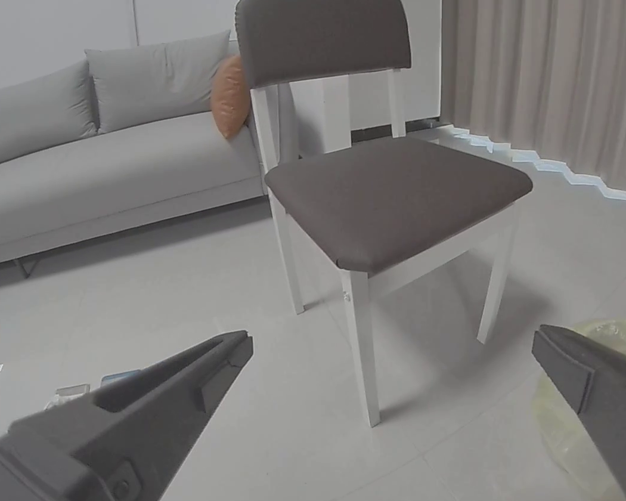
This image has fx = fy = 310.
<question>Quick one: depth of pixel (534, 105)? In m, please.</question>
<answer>The scene depth at pixel (534, 105) is 1.342m.</answer>
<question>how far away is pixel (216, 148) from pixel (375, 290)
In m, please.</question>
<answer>A string stretched from pixel (375, 290) to pixel (216, 148) would measure 0.869m.</answer>
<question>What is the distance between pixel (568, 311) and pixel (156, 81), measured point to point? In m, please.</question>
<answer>The estimated distance from pixel (156, 81) to pixel (568, 311) is 1.826m.</answer>
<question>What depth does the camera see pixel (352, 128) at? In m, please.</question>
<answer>Pixel (352, 128) lies at roughly 1.970m from the camera.</answer>
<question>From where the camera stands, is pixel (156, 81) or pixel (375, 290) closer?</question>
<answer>The nearer to the camera, of pixel (156, 81) and pixel (375, 290), is pixel (375, 290).</answer>
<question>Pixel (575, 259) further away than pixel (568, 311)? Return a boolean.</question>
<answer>true</answer>
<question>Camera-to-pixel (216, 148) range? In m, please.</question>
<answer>Judging by eye, pixel (216, 148) is 1.044m from the camera.</answer>
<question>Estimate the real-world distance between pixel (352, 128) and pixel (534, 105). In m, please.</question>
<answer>Pixel (352, 128) and pixel (534, 105) are 1.195m apart.</answer>
